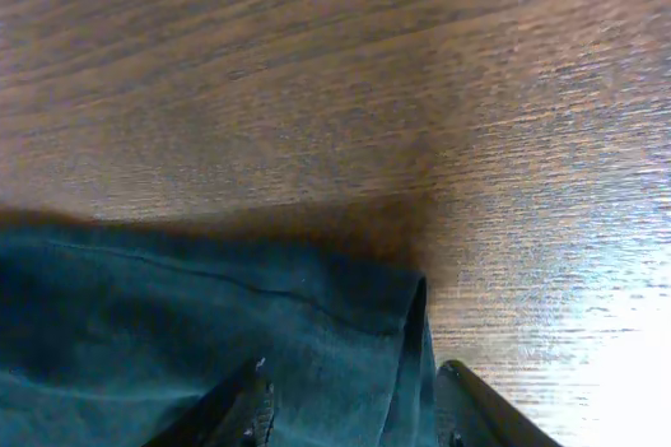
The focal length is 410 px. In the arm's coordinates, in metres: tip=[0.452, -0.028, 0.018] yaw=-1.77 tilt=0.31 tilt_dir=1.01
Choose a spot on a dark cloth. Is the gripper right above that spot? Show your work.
Dark cloth: at (107, 319)
Going straight down, the gripper lands at: (369, 338)
Gap right in the picture ~ -0.100 m
Gap up in the picture ~ -0.016 m (measured in the arm's xy plane; from this camera angle, the point appears above the landing spot)
Picture right, in the arm's axes = (cos(yaw), sin(yaw)) = (cos(-1.77), sin(-1.77)) = (-0.198, -0.980)
Picture up, in the arm's axes = (-sin(yaw), cos(yaw)) = (0.980, -0.198)
Move = gap right * picture right + gap up * picture up = -0.100 * (-0.198, -0.980) + (-0.016) * (0.980, -0.198) = (0.004, 0.101) m
New position = tip + move = (0.452, -0.028) + (0.004, 0.101) = (0.456, 0.073) m
Distance to move = sqrt(0.004**2 + 0.101**2) = 0.101 m
Lined up (within 0.02 m)? 0.101 >= 0.02, so no
